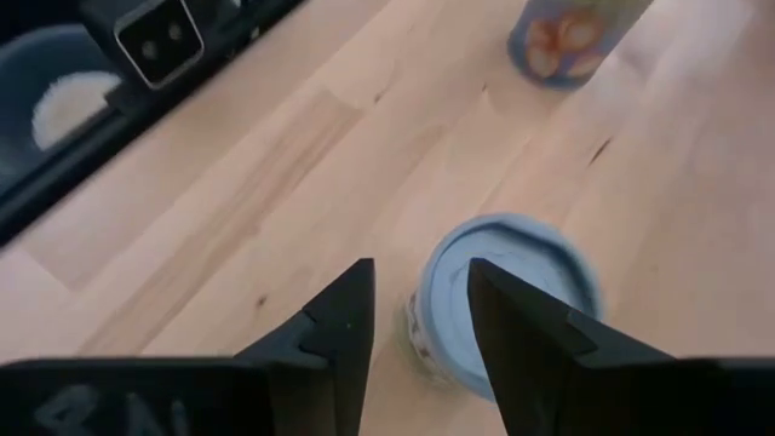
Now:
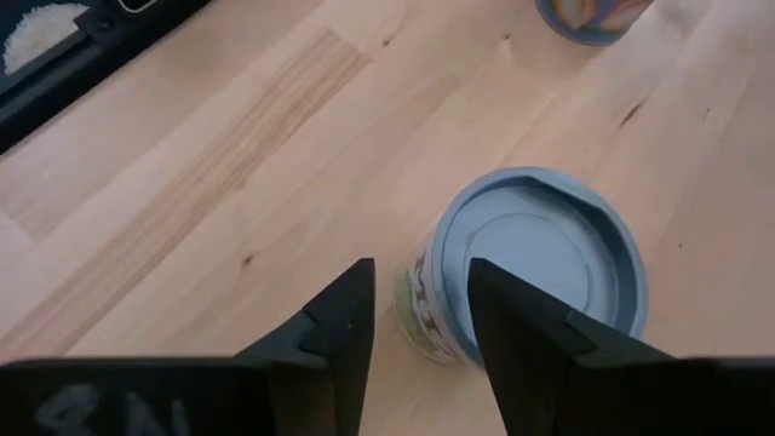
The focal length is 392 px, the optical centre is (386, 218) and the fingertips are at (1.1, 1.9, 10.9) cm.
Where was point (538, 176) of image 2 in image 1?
[508, 226]
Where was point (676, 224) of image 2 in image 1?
[646, 253]
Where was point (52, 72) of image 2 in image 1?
[82, 145]
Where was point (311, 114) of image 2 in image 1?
[312, 167]
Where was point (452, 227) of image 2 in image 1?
[438, 266]
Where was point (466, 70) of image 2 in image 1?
[450, 120]
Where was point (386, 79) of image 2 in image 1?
[379, 132]
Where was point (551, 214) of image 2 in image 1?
[525, 254]
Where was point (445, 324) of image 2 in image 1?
[437, 352]
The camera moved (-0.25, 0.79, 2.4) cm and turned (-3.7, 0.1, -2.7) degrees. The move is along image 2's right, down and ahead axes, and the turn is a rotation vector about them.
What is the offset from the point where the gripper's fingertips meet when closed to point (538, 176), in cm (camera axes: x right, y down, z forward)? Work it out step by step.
Same point in image 1: (508, 226)
Lens distortion: small
Without the rotation = (508, 226) rotated by (3.7, -0.1, 2.7) degrees = (507, 206)
Parallax in x = 507 - 538 = -31 px
Pixels from centre = 507 - 386 = 121 px
Depth = (focal length × move right - pixels from centre × move ahead) / parallax = (392 × (-0.25) - 121 × 2.4) / (-31) = (-98 - 290.4) / (-31) = -388.4 / (-31) = 12.5 cm
Right of the camera = (x - centre x) × depth / focal length = (538 - 386) × 12.5 / 392 = 4.8 cm
Down from the camera = (y - centre y) × depth / focal length = (176 - 218) × 12.5 / 392 = -1.3 cm
Offset = (right, down, depth) - fingertips = (4.8, -1.3, 12.5) - (1.1, 1.9, 10.9) = (3.7, -3.2, 1.6) cm
Would closing now pinch that exact spot? no
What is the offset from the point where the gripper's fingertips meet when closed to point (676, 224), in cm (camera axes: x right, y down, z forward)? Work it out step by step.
Same point in image 1: (646, 253)
Lens distortion: small
Without the rotation = (646, 253) rotated by (3.7, -0.1, 2.7) degrees = (642, 240)
Parallax in x = 642 - 676 = -34 px
Pixels from centre = 642 - 386 = 256 px
Depth = (focal length × move right - pixels from centre × move ahead) / parallax = (392 × (-0.25) - 256 × 2.4) / (-34) = (-98 - 614.4) / (-34) = -712.4 / (-34) = 21.0 cm
Right of the camera ≈ 15.8 cm
Down from the camera ≈ 0.3 cm
Offset = (right, down, depth) - fingertips = (15.8, 0.3, 21.0) - (1.1, 1.9, 10.9) = (14.7, -1.6, 10.1) cm
Would closing now pinch that exact spot? no
